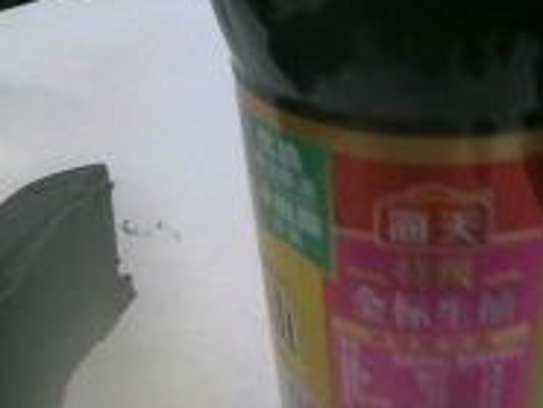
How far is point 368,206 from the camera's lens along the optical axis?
0.268 feet

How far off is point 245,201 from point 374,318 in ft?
0.67

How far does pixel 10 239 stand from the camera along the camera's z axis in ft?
0.24

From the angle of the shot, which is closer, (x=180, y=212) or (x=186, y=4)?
(x=180, y=212)

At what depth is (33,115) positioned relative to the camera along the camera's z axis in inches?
15.37

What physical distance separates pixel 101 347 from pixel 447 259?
0.572 ft

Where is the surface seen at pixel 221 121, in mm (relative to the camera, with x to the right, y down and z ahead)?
(-27, -47, 361)

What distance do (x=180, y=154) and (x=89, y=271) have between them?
252 millimetres

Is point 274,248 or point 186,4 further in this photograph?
point 186,4

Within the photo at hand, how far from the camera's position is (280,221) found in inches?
3.73

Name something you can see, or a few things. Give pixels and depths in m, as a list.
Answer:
- label (421, 312): 0.089 m

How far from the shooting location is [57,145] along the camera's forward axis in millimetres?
357

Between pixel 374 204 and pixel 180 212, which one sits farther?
pixel 180 212

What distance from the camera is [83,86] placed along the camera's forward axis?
422 millimetres

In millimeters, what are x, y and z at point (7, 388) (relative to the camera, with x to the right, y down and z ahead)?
(-27, 19, 70)

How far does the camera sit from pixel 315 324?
0.10m

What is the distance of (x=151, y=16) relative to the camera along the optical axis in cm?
52.7

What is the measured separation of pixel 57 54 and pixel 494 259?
0.45 metres
